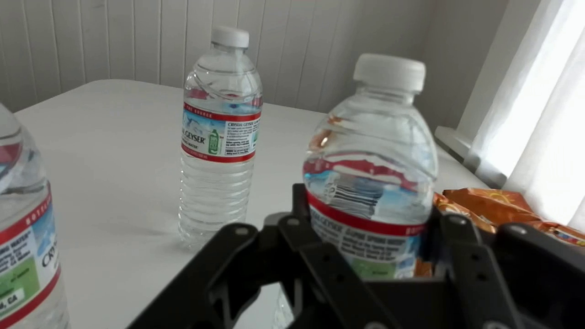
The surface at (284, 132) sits 64.3cm from the camera.
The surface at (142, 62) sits 110.4cm from the camera.
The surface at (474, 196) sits 46.7cm from the camera.
